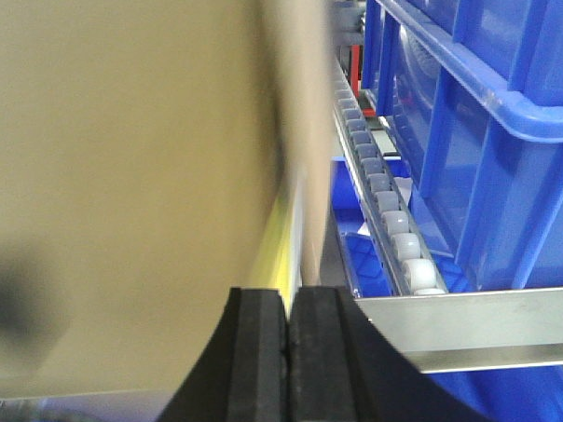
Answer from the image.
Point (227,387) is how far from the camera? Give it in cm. 7.6
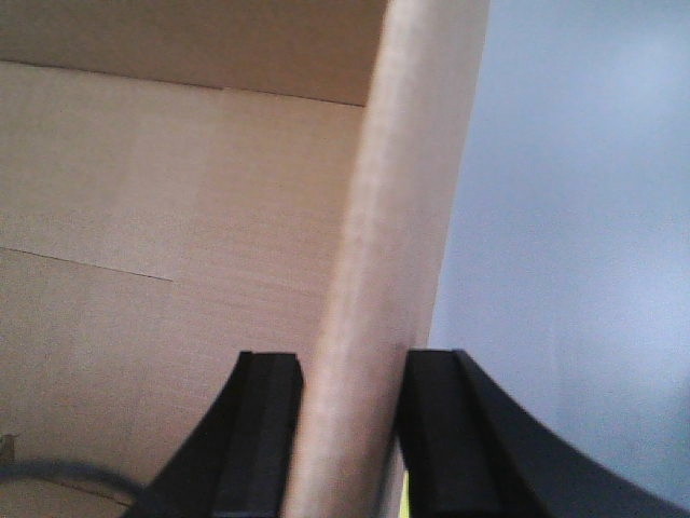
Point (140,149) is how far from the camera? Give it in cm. 34.5
